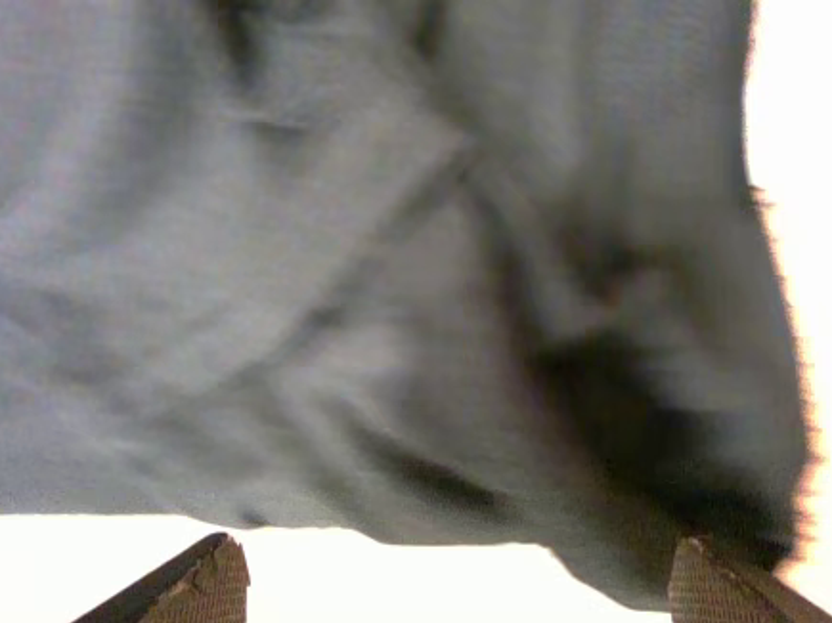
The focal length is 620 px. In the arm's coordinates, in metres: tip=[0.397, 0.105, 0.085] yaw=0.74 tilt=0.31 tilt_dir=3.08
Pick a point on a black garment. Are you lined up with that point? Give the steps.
Black garment: pixel (312, 264)
Spot straight below the gripper: (524, 407)
Error right in the picture: about -0.065 m
Error up in the picture: about 0.038 m
Picture right, in the arm's axes = (cos(yaw), sin(yaw)) = (cos(0.74), sin(0.74)) = (0.738, 0.674)
Picture up, in the arm's axes = (-sin(yaw), cos(yaw)) = (-0.674, 0.738)
Move = error right * picture right + error up * picture up = -0.065 * (0.738, 0.674) + 0.038 * (-0.674, 0.738) = (-0.074, -0.016) m
Target = tip + move = (0.397, 0.105) + (-0.074, -0.016) = (0.323, 0.089) m
Distance to move = sqrt((-0.074)^2 + (-0.016)^2) = 0.076 m
Lined up (within 0.02 m)? 0.076 >= 0.02, so no
